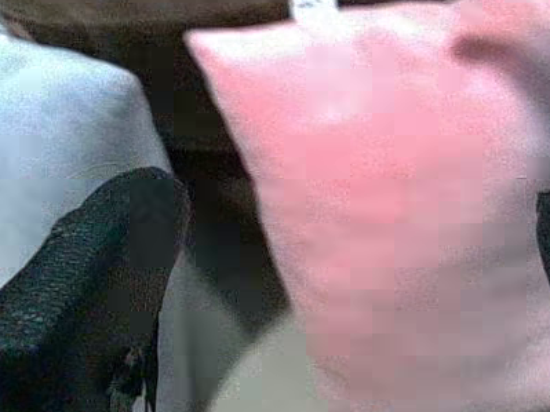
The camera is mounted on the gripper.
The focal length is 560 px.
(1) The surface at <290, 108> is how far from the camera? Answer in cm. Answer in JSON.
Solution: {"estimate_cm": 35.6}
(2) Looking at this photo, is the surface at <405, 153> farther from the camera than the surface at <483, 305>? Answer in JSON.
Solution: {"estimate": false}
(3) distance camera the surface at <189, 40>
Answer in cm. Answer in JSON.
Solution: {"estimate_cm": 40.2}
